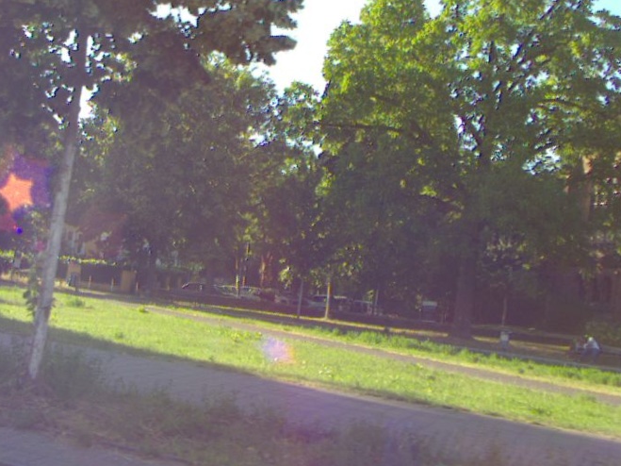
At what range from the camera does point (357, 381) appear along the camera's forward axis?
14.9m

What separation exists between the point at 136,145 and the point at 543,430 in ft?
20.6

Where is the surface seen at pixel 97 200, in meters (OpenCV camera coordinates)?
(-9.66, -1.47, 41.71)

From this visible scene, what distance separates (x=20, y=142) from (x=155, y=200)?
115ft

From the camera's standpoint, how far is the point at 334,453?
8.40 m

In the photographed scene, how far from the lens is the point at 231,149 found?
145 feet

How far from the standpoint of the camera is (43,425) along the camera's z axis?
301 inches

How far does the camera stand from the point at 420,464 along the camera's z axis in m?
8.01

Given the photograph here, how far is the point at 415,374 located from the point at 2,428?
477 inches

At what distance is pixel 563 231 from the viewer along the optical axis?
40.1 metres

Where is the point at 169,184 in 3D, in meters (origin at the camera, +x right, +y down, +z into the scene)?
(-6.61, -2.24, 43.47)

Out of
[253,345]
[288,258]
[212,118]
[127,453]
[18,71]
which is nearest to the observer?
[127,453]

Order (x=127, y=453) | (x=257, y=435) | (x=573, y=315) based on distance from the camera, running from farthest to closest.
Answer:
(x=573, y=315) > (x=257, y=435) > (x=127, y=453)

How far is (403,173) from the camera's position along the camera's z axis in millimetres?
39748

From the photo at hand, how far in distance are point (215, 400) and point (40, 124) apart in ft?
10.7

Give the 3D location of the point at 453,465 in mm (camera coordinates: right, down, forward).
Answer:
(1193, 1936, 8409)

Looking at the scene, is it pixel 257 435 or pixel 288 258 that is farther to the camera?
pixel 288 258

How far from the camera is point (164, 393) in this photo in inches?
387

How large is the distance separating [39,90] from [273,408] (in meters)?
4.44

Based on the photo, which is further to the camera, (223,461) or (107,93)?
(107,93)

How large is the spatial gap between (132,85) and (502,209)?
99.9 feet

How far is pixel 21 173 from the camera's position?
47.5 m

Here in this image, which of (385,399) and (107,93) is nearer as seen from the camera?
(107,93)
